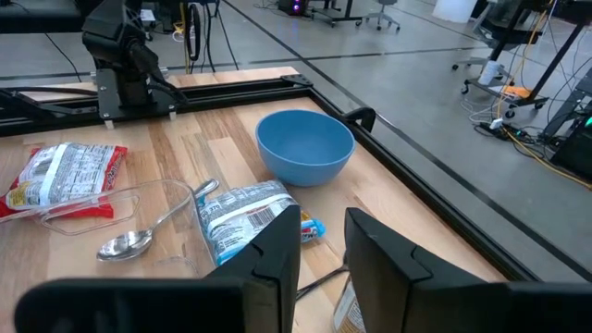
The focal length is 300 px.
how should the end effector move to reach the metal spoon, relative to itself
Answer in centimeters. Answer in a sentence.
You'd move 19.9 cm left, 14.3 cm down and 18.7 cm forward.
The red-and-white snack packet — how far ahead of the fingertips along the approach axis? Answer in centimeters. Tell me briefly.
Roughly 26.2 cm.
Which way must you shift to be aligned with the red-and-white snack packet: left or right? Tell me briefly.
left
